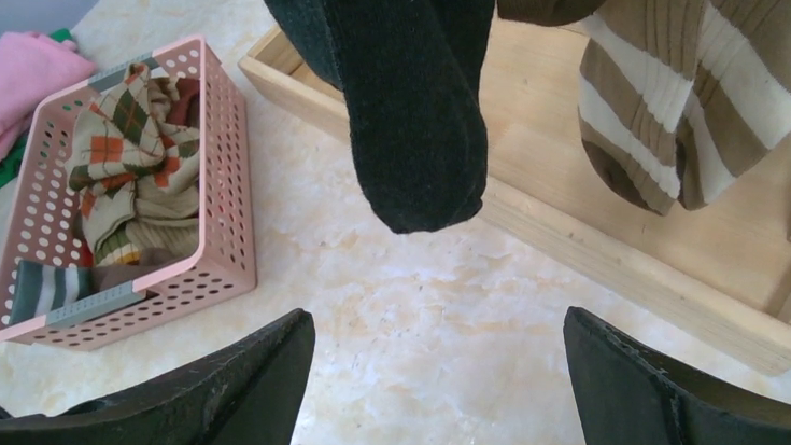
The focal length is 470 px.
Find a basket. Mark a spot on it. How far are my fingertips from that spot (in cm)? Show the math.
Where the fingertips would meet: pixel (438, 319), depth ≈ 14.9 cm
Basket: pixel (211, 276), depth ≈ 38.6 cm
Ahead = object depth − fingertip depth = 38.6 − 14.9 = 23.7 cm
Right of the fingertips ≈ -19.6 cm
Down from the fingertips ≈ -0.3 cm
Straight-line distance = √(ahead² + right² + down²) = √(23.7² + (-19.6)² + (-0.3)²) = 30.8 cm
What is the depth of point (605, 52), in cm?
18.9
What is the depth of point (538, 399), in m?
0.33
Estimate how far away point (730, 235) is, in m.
0.34
